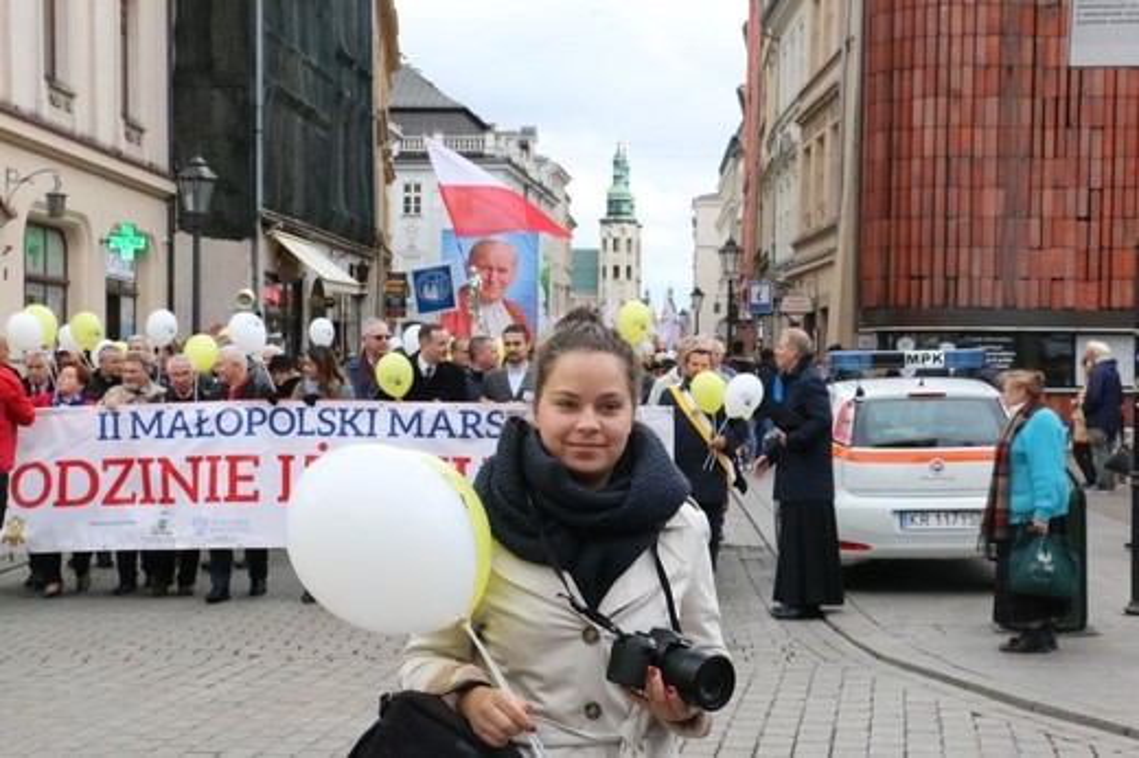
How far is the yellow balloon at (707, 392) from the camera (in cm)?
1178.1
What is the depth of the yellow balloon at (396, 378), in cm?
1233.6
